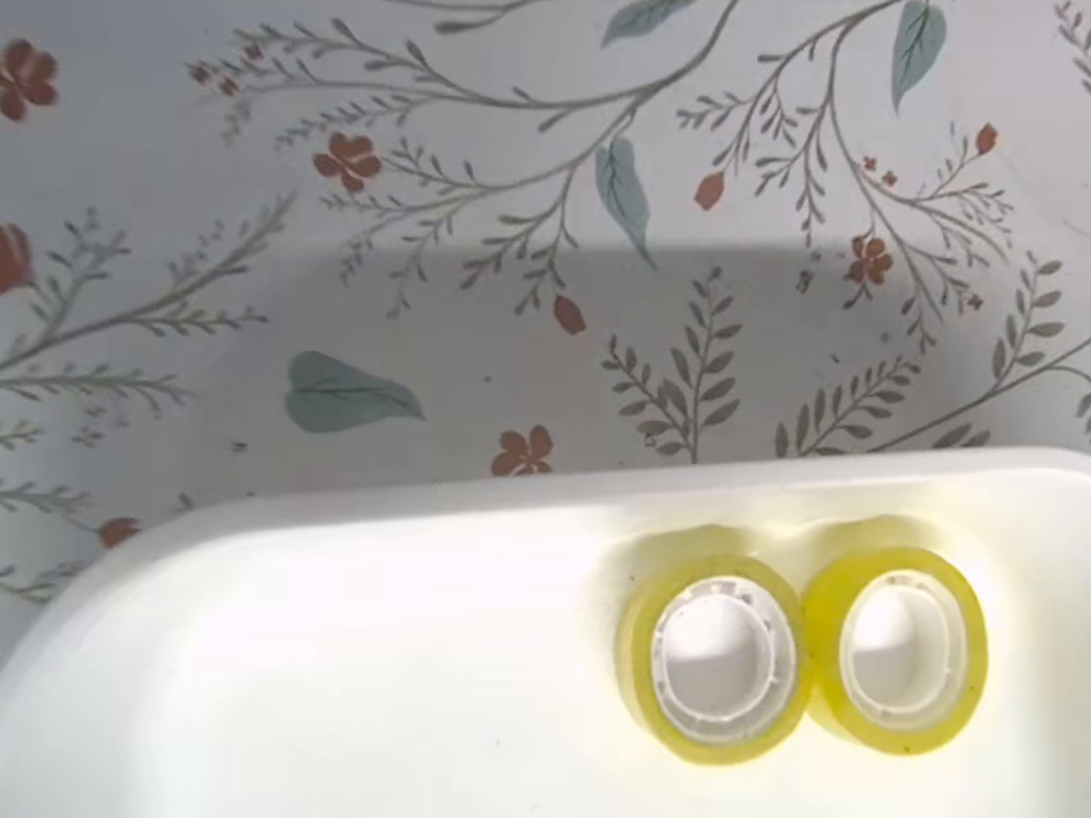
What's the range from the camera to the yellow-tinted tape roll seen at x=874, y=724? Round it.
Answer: About 23 centimetres.
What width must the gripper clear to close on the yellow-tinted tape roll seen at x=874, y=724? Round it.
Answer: I'd put it at 5 centimetres.
